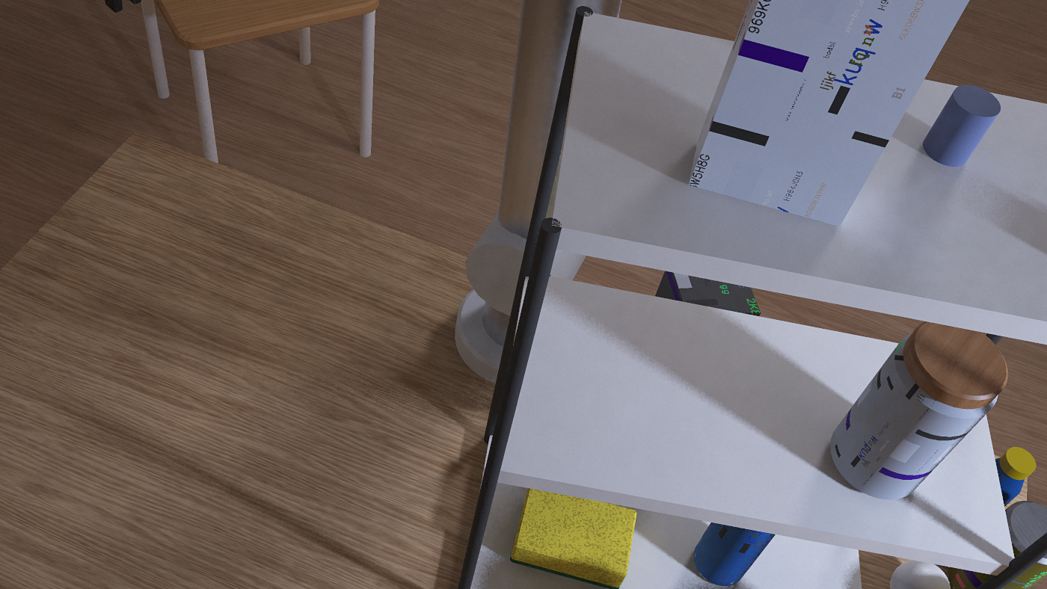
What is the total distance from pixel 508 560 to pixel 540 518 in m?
0.053

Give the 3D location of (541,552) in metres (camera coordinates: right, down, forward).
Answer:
(0.017, 0.241, 0.932)

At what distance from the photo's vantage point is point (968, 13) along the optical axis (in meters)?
3.299

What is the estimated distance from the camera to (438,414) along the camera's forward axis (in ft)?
3.517

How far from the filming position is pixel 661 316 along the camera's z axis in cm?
83.5

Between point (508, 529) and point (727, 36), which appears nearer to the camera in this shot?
point (508, 529)

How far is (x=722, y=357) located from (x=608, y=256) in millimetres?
316

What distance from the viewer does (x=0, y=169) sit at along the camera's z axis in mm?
2302

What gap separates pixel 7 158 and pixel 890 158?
225.1 centimetres

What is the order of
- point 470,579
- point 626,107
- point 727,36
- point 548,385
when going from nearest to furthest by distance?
point 626,107
point 548,385
point 470,579
point 727,36

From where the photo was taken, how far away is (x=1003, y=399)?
2.297 metres

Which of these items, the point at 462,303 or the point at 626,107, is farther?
the point at 462,303

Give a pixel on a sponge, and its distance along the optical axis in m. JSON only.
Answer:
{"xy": [574, 537], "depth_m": 0.945}

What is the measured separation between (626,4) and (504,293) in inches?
89.04

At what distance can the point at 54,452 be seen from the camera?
98.3 centimetres

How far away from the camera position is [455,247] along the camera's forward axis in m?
2.348

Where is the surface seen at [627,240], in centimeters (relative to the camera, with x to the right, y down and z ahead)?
(5.4, -2.8, 52.1)

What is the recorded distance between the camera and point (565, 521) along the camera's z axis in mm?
954
